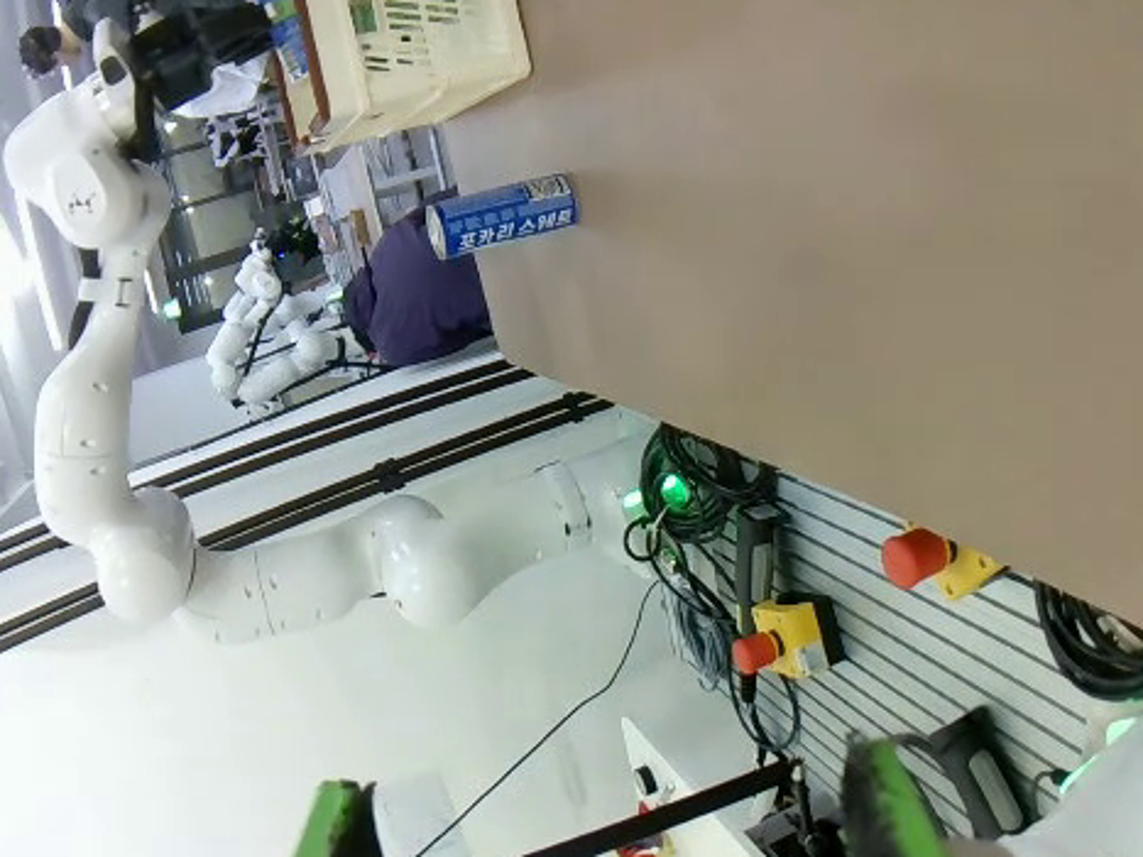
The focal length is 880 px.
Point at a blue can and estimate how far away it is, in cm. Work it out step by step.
Pixel: (500, 219)
Edge pixels: (431, 234), (575, 195)
Apparent size = √((575 − 431)² + (234 − 195)²) = 149 px
True size ≈ 13.7 cm
Depth = focal length × true size / apparent size = 880 × 13.7 / 149 = 80.9 cm
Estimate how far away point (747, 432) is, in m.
0.64
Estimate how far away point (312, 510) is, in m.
1.65
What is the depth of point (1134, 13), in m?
0.24
